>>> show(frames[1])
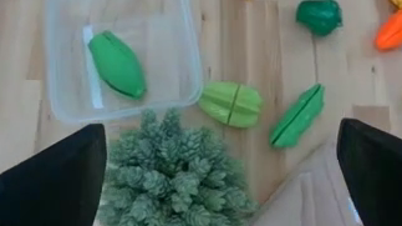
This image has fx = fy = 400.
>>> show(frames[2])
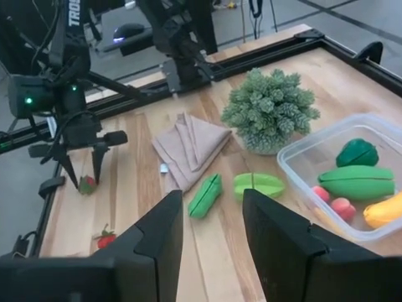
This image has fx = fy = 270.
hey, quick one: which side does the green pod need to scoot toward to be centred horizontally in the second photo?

Left

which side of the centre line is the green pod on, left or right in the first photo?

Left

